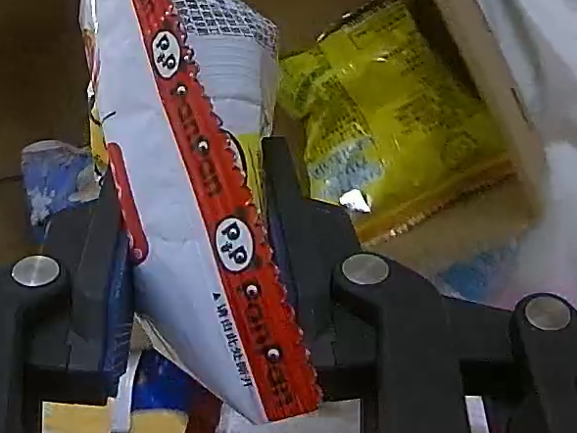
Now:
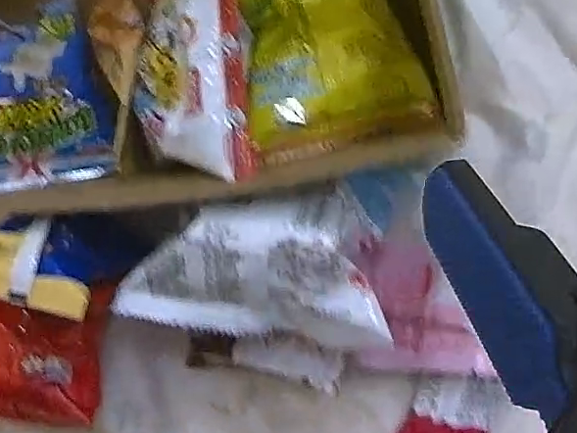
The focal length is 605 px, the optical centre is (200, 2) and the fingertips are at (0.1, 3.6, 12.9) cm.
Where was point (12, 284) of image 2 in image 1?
[112, 424]
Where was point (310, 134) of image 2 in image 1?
[383, 220]
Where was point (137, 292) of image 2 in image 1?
[236, 412]
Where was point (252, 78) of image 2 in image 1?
[308, 174]
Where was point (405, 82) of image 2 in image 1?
[472, 139]
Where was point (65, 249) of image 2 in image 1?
[159, 377]
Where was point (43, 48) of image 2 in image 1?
[96, 174]
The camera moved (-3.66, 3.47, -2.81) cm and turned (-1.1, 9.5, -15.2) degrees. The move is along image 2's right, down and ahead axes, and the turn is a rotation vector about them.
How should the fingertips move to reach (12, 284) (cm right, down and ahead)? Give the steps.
Match in image 1: (112, 424)
Lens distortion: too large to triangulate
Depth by eye ≈ 22.8 cm
Right of the camera ≈ -8.0 cm
Down from the camera ≈ 12.0 cm
From the fingertips = (right, down, depth) - fingertips = (-8.0, 12.0, 22.8) - (0.1, 3.6, 12.9) = (-8.1, 8.4, 9.9) cm
Would closing now pinch that exact spot? no
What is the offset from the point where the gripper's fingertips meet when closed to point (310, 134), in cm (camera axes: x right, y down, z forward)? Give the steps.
Match in image 1: (383, 220)
Lens distortion: too large to triangulate
Depth by eye ≈ 25.8 cm
Right of the camera ≈ 4.8 cm
Down from the camera ≈ 5.8 cm
From the fingertips = (right, down, depth) - fingertips = (4.8, 5.8, 25.8) - (0.1, 3.6, 12.9) = (4.7, 2.2, 12.9) cm
Would closing now pinch that exact spot? no
